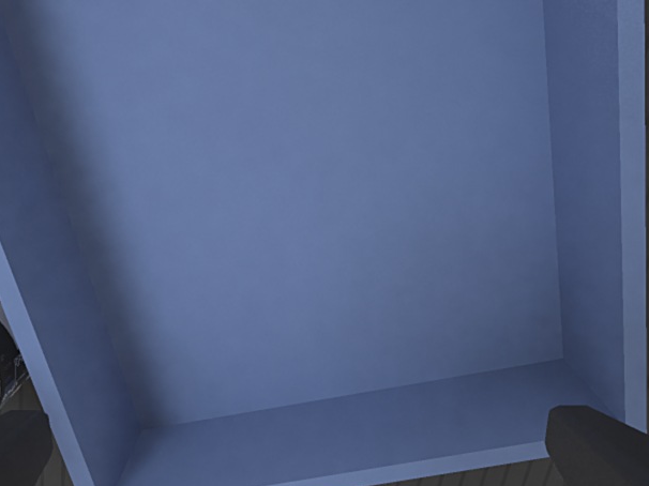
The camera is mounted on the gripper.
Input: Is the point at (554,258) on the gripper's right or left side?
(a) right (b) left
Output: a
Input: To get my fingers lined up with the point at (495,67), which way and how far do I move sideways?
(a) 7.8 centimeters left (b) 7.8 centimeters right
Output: b
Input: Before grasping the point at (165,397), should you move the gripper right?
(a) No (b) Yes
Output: a
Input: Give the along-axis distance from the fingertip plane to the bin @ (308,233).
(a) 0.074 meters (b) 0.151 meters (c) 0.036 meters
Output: b
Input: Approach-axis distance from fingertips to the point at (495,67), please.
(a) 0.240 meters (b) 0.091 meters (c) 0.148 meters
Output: c
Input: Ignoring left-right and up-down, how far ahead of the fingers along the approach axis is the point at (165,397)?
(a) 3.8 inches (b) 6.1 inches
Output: b
